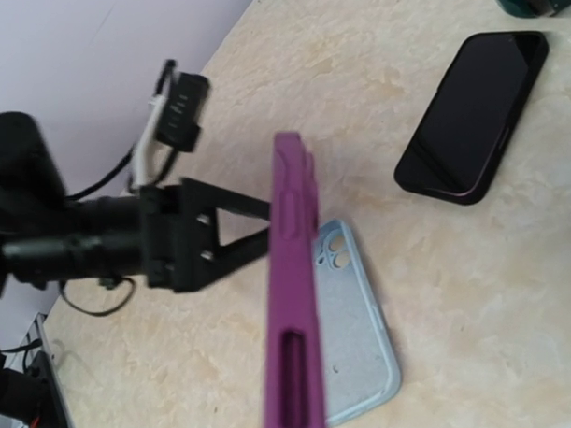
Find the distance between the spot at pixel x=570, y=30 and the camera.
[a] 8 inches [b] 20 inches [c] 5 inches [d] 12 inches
d
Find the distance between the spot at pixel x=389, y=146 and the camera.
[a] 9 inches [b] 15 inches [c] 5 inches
b
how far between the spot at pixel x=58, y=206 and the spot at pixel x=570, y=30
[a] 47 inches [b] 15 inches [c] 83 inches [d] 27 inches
b
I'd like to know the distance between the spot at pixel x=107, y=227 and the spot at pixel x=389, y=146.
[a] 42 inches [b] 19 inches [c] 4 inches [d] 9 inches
d
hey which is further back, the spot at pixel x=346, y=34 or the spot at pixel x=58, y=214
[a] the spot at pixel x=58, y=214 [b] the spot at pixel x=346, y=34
b
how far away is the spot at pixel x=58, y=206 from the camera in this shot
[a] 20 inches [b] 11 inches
b
